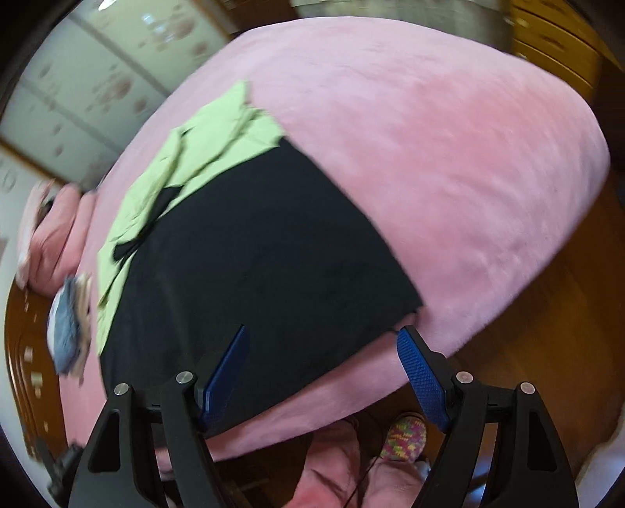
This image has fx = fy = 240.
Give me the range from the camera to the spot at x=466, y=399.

From the look of it, the spot at x=466, y=399 is 62 mm from the camera.

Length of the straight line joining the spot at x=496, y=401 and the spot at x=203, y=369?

Taking depth into account, the spot at x=496, y=401 and the spot at x=203, y=369 are 114 mm apart.

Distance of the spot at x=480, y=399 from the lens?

From where the picture was taken, the spot at x=480, y=399 is about 60 mm away.

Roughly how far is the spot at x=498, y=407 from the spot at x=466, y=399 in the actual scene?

Straight-line distance, the spot at x=498, y=407 to the spot at x=466, y=399: 17 mm.

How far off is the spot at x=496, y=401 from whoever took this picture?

The z-distance from the camera to the spot at x=496, y=401 is 61 mm.

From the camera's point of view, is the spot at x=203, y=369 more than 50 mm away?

Yes

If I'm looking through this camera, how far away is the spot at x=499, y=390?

In camera coordinates, the spot at x=499, y=390 has a depth of 66 mm.

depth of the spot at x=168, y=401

Looking through the camera, the spot at x=168, y=401 is about 61 mm away.

